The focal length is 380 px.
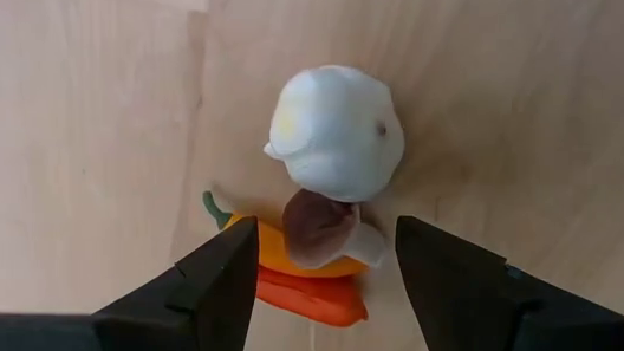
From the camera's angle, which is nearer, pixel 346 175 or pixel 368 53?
pixel 346 175

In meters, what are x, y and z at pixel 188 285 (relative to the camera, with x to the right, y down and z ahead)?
(-0.021, 0.019, 0.065)

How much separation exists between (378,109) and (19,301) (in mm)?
174

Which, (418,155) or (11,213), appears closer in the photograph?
(418,155)

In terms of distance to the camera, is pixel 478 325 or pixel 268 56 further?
pixel 268 56

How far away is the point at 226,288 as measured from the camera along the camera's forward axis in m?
0.07

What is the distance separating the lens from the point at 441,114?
11.5 cm

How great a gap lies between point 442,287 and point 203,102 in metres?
0.09

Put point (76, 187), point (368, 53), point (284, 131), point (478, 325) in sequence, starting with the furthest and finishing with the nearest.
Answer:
point (76, 187) → point (368, 53) → point (284, 131) → point (478, 325)

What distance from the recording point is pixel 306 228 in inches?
4.41

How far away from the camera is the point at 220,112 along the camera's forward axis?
122mm

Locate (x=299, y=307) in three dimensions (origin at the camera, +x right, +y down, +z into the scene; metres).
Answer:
(-0.004, 0.043, 0.125)

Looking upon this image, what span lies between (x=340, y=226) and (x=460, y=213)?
4.1 centimetres

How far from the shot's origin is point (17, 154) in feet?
0.44

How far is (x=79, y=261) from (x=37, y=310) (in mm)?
38

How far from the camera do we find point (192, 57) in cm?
11.7

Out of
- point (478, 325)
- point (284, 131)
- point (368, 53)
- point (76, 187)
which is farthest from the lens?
point (76, 187)

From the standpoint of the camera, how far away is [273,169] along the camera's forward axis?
12.6cm

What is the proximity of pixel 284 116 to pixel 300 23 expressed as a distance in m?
0.04

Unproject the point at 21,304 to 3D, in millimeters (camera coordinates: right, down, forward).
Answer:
(-127, 57, 161)

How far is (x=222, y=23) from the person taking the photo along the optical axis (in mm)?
112

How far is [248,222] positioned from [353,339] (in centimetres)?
7.6

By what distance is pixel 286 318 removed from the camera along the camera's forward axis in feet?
0.48
